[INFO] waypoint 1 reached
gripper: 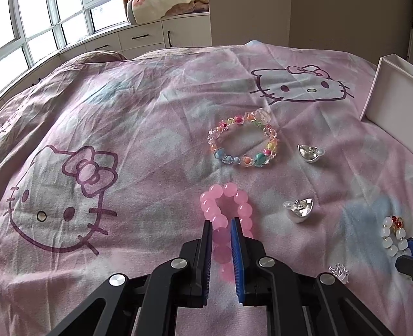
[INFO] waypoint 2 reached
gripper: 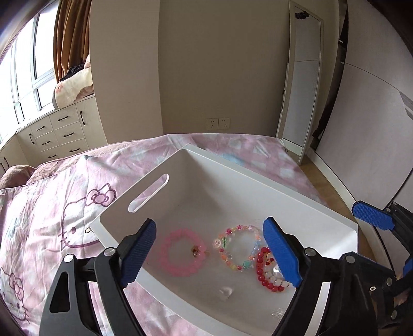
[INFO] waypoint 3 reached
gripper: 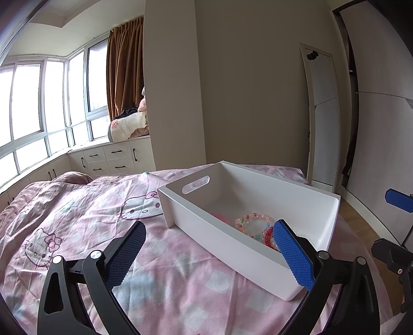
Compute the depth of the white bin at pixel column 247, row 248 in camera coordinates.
6.1 in
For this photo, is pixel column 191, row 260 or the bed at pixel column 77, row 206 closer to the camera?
pixel column 191, row 260
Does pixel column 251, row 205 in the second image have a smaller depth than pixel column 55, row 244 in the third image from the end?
no
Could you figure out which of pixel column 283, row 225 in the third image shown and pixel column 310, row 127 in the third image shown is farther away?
pixel column 310, row 127 in the third image shown
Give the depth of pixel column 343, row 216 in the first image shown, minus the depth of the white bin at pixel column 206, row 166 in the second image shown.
-3.6 in
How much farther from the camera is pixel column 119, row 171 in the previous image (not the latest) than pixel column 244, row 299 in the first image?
9.5 in
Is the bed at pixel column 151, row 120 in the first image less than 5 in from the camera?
no
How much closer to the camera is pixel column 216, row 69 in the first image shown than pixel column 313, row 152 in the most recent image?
28.3 in
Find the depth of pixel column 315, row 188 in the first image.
6.3 in
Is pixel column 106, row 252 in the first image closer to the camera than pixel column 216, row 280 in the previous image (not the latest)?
yes
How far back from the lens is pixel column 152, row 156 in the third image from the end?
7.9 in
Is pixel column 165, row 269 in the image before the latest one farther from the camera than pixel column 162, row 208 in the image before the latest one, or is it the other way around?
pixel column 162, row 208 in the image before the latest one
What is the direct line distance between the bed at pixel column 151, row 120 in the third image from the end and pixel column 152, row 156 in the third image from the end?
2.5 in
